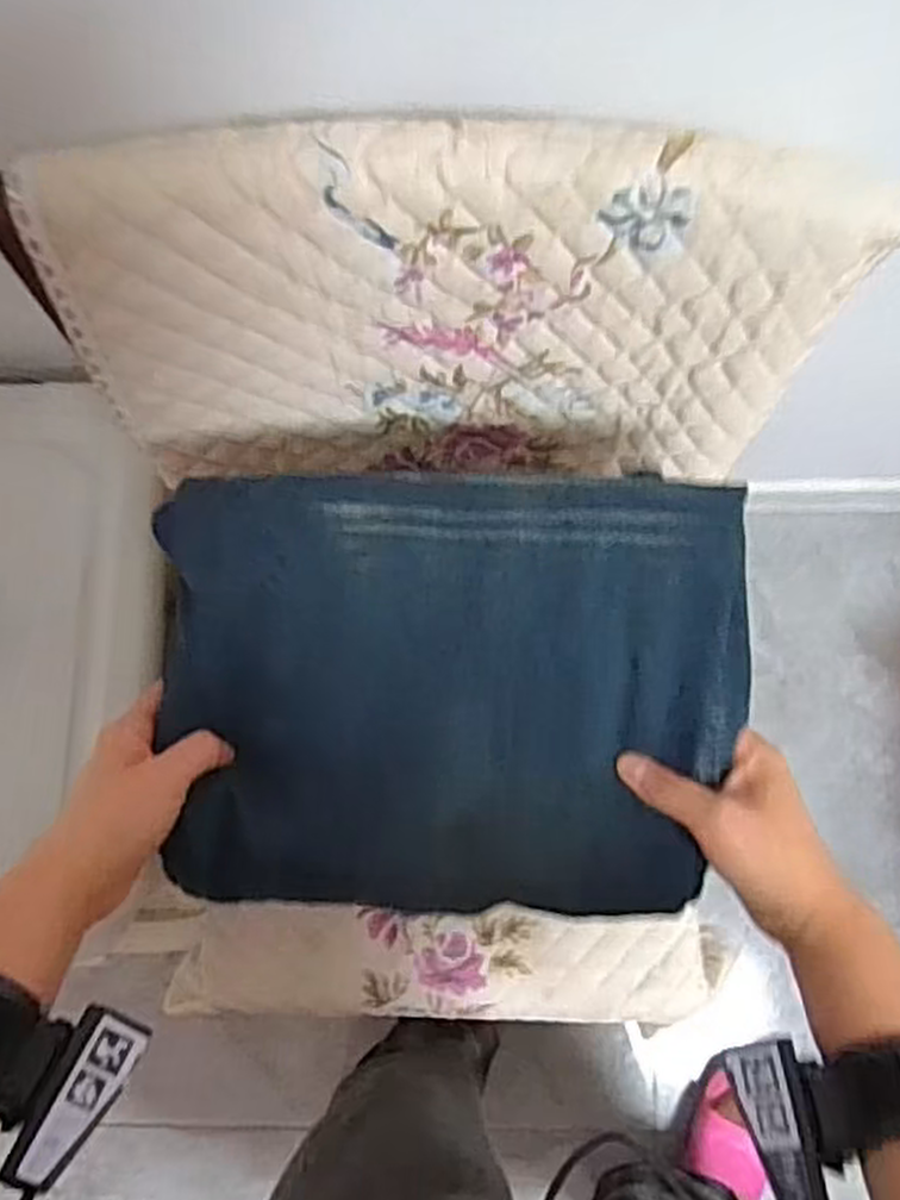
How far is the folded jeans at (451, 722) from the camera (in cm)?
46.0
